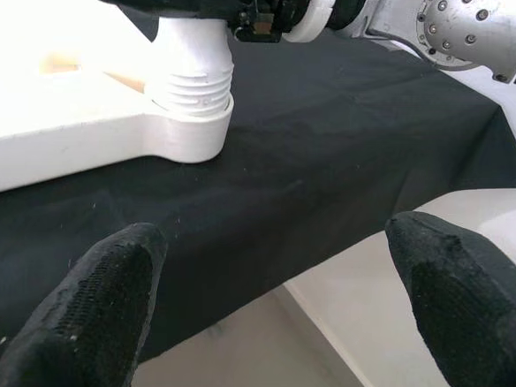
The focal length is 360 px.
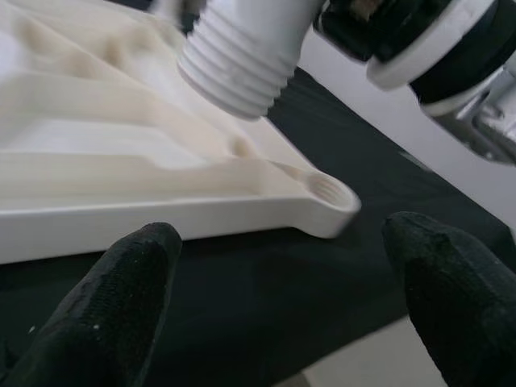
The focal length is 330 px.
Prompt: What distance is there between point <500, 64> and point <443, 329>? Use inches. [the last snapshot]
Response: About 4.1 inches, straight-line.

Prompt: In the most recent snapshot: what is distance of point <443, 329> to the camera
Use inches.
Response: 2.8 inches, roughly.

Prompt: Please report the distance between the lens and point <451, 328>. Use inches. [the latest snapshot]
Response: That's 2.6 inches.

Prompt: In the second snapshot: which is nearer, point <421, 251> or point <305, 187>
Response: The nearer one is point <421, 251>.

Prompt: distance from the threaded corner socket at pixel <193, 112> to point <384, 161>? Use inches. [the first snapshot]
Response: Just about 7.4 inches.

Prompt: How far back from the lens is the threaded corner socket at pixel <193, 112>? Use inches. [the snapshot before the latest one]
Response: Its depth is about 8.8 inches.

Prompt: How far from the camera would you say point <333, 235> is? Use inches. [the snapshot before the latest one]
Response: It's 12.6 inches away.

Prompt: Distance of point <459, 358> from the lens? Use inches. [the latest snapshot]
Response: Its depth is about 2.6 inches.

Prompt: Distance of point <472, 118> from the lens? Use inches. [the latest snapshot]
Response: 5.6 inches, roughly.

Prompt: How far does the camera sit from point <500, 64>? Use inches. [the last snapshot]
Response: Maybe 4.7 inches.

